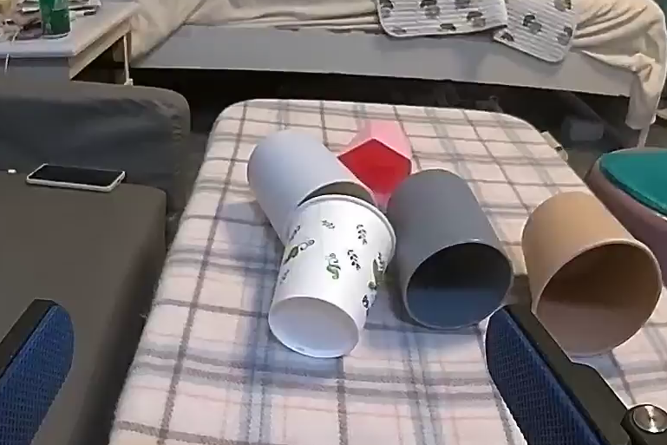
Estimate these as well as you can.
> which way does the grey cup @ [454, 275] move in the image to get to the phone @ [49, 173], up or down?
up
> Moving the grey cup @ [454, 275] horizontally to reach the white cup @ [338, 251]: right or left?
left
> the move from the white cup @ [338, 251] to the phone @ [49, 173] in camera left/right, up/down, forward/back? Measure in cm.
left 42.8, then up 2.8, then forward 56.8
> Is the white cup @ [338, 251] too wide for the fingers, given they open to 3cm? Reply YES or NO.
YES
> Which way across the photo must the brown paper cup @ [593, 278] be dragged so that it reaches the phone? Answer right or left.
left
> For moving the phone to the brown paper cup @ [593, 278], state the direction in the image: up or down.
down
